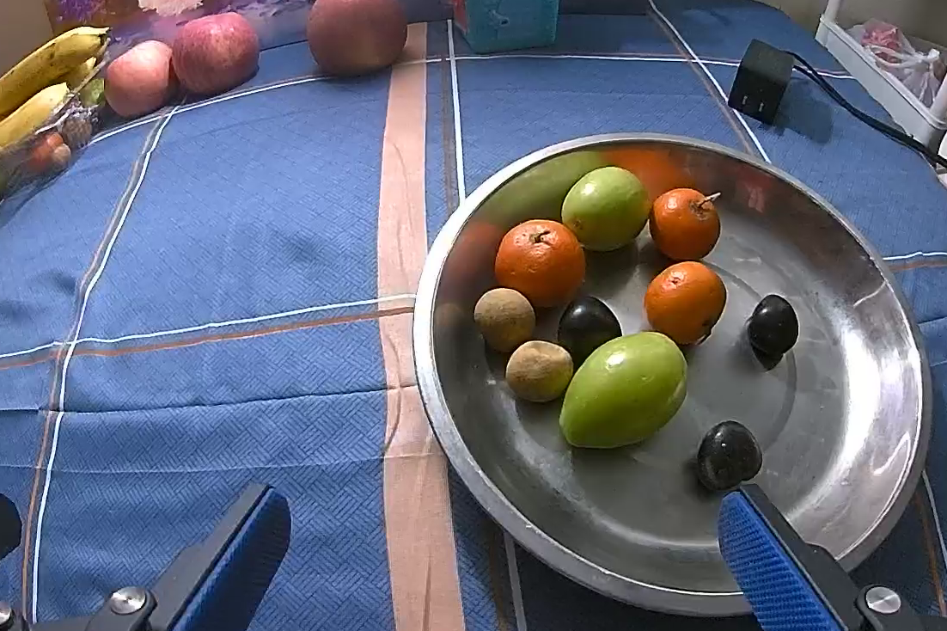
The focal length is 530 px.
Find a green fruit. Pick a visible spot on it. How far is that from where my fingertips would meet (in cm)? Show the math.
Where the fingertips would meet: pixel (504, 485), depth ≈ 12.9 cm
Green fruit: pixel (624, 395), depth ≈ 18.3 cm
Ahead = object depth − fingertip depth = 18.3 − 12.9 = 5.4 cm
Right of the fingertips ≈ 4.3 cm
Down from the fingertips ≈ -1.7 cm
Total distance = √(ahead² + right² + down²) = √(5.4² + 4.3² + (-1.7)²) = 7.1 cm
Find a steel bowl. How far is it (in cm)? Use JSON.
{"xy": [839, 418], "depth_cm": 20.7}
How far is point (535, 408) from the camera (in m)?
0.215
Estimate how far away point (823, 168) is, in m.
0.302
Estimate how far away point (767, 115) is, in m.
0.320
